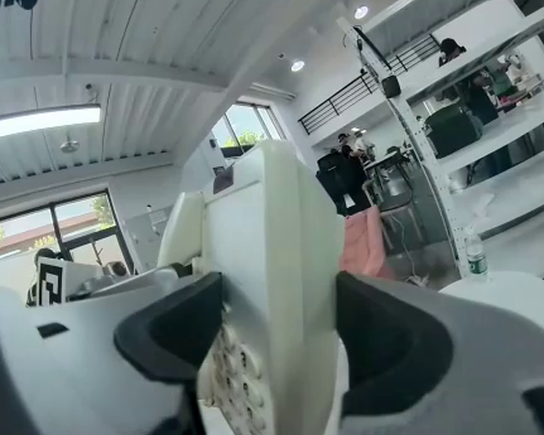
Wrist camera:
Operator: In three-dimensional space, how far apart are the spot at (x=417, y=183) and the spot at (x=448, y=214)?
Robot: 306 cm.
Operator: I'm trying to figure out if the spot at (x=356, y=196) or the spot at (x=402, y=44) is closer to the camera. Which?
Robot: The spot at (x=402, y=44).
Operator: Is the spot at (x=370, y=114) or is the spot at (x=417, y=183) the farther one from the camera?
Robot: The spot at (x=370, y=114).
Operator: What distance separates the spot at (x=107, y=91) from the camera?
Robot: 121 cm.
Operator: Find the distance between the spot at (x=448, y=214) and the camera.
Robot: 76 cm.
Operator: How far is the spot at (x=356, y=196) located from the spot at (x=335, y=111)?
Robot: 565 cm.
